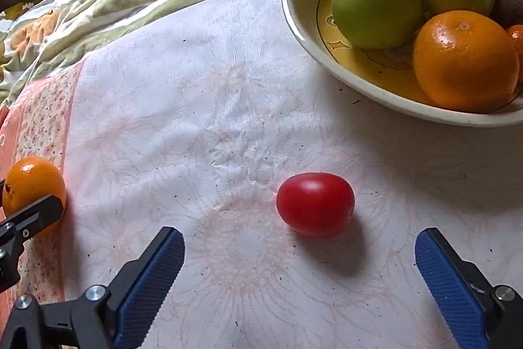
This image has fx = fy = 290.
- Before the grasp: does the small red tomato at 315,203 fit within a 4.7 cm grip aperture? Return a boolean.
- True
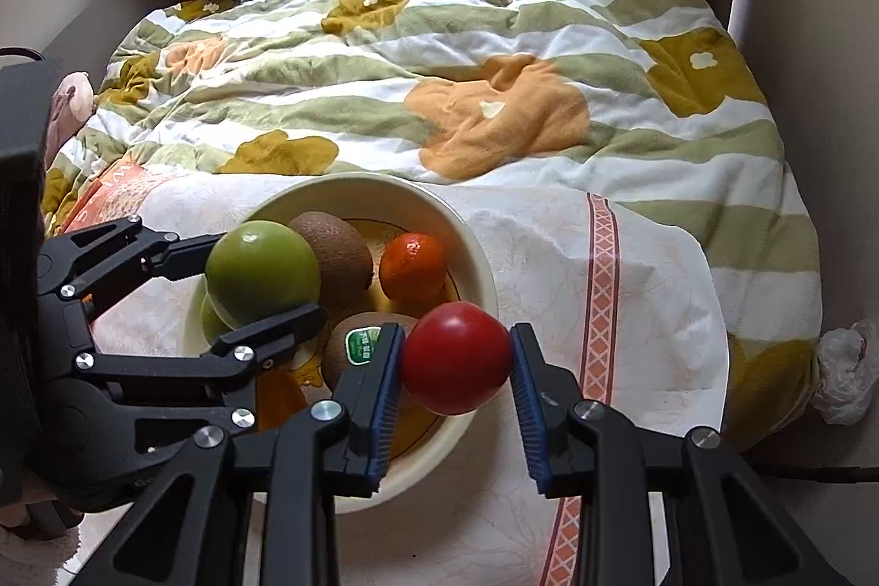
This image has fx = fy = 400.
- Before the grasp: does the orange at 412,267 fit within a 5 cm grip aperture? Return a boolean.
- True
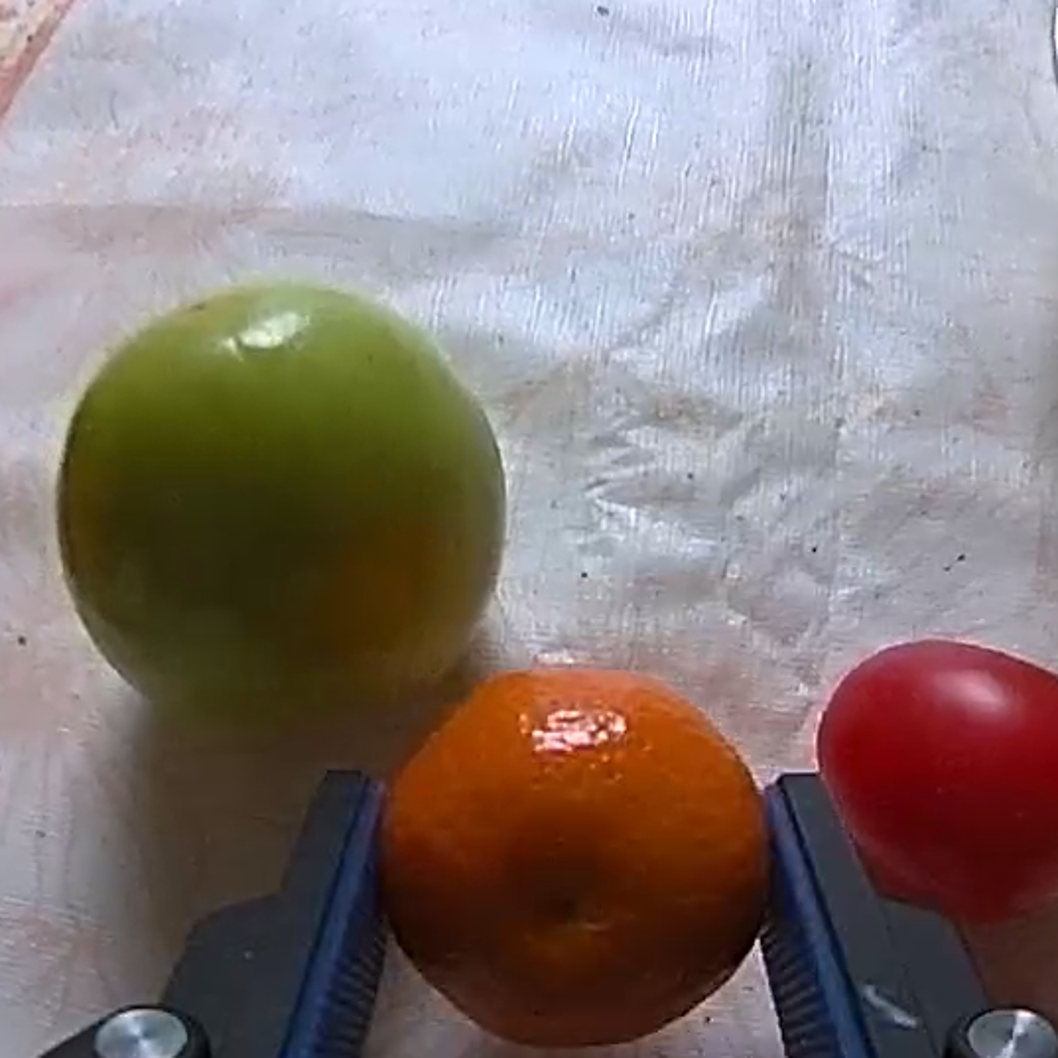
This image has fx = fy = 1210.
- Before the grasp: does the green apple at 284,495 fit within a 7.7 cm grip aperture? Return a boolean.
- True
